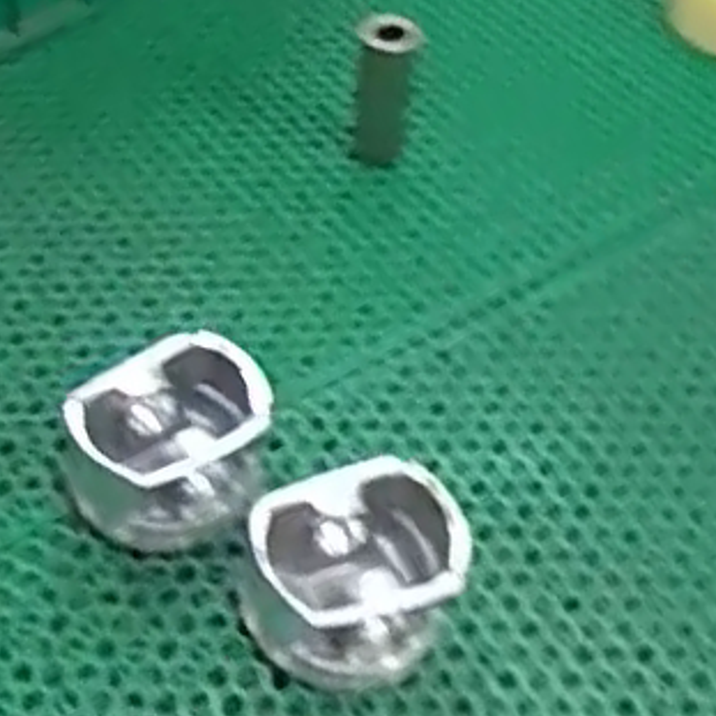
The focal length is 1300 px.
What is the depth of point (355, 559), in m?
0.446
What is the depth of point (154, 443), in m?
0.492
